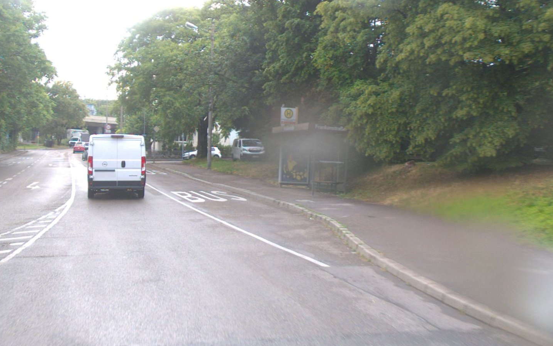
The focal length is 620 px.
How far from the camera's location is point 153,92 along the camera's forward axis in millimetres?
56462

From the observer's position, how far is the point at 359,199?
2091 centimetres

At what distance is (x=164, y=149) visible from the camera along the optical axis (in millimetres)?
69517

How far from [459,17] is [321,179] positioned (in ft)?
34.2

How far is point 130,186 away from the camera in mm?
21352

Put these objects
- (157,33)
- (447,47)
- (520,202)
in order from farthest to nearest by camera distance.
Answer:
(157,33) → (447,47) → (520,202)

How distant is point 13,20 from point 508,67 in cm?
2674

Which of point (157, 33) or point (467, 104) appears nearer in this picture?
point (467, 104)

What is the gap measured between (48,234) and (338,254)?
6.27 metres

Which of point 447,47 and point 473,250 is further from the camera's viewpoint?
point 447,47

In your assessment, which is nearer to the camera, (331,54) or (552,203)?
(552,203)

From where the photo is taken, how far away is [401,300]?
716 centimetres

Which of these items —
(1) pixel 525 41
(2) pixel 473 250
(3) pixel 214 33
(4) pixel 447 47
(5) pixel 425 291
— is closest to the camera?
(5) pixel 425 291

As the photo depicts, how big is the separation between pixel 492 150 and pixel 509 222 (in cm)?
731

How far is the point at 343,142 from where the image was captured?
2612 centimetres

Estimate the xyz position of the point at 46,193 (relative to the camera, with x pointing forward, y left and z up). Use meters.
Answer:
(23.99, 8.95, -0.76)

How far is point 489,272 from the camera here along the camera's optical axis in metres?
8.32

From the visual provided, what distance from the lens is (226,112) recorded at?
43420 mm

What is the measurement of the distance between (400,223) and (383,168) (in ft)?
35.2

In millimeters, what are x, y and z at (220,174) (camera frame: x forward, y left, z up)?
(36542, 3307, -74)

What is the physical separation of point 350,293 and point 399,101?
1333 cm

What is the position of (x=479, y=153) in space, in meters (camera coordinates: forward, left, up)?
(17.90, -5.76, 0.53)

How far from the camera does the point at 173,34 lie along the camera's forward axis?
54000mm
